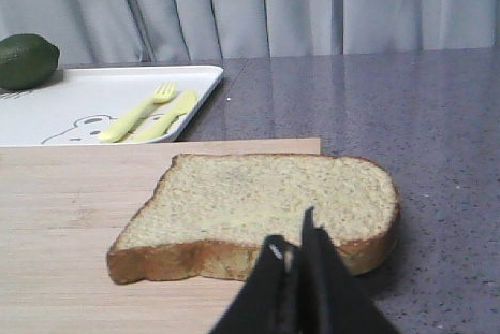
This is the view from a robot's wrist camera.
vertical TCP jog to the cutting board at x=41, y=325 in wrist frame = 9.2 centimetres down
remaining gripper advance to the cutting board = 8.9 centimetres
